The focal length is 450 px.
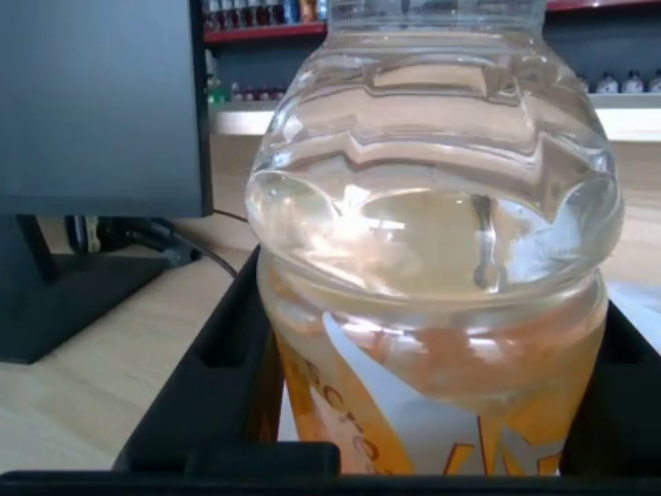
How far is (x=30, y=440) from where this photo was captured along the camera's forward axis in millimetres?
322

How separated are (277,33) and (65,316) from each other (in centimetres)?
180.4

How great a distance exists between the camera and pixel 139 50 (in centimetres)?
36.5

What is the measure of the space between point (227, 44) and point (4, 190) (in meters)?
1.91

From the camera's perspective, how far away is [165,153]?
1.229ft

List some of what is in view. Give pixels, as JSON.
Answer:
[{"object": "bottle", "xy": [437, 236]}]

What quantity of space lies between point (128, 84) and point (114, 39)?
0.04 meters

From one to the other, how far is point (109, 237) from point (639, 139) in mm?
585

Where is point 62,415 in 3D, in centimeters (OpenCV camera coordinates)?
(-19.1, 12.0, 34.1)

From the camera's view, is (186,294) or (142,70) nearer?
(142,70)

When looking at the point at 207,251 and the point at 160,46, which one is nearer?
the point at 160,46

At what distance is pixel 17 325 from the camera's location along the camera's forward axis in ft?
1.47

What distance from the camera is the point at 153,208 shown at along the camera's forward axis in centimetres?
38.8

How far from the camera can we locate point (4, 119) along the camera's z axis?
0.41m

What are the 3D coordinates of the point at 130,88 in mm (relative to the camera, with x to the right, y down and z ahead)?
(-158, -127, 374)

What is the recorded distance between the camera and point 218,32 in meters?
2.03

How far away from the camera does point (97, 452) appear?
304mm

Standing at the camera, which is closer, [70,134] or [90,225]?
[70,134]
